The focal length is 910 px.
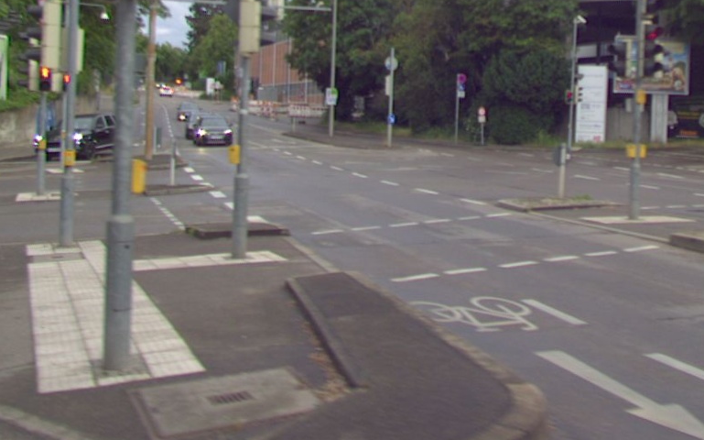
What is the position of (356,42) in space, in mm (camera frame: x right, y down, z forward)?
(468, -12879, 67719)

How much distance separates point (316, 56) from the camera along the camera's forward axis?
69.7 metres

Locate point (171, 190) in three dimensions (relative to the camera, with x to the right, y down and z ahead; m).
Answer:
(-4.11, -0.70, 21.83)

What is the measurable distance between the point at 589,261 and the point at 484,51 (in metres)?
41.3

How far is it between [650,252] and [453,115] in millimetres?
46350

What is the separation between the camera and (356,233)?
13339 millimetres

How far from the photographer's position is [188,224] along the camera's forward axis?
15.6 meters

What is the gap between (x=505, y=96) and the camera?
46.5 m

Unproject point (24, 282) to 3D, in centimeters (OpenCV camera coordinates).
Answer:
(-325, 58, 974)

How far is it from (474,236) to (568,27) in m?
37.8

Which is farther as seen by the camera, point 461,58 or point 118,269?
point 461,58

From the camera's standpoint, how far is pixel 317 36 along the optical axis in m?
69.5

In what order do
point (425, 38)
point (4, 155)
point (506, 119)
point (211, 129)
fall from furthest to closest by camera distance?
point (425, 38), point (506, 119), point (211, 129), point (4, 155)

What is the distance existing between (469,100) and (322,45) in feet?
76.7

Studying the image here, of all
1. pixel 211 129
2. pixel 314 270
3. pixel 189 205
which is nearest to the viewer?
pixel 314 270

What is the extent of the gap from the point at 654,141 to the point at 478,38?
1094cm

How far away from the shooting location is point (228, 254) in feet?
36.7

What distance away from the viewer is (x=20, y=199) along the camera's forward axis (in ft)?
73.1

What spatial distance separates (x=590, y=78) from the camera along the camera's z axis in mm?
46204

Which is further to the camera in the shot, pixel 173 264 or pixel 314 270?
pixel 173 264

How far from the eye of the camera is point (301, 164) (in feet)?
109

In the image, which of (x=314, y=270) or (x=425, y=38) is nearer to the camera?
(x=314, y=270)

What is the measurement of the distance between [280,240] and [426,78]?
154 feet
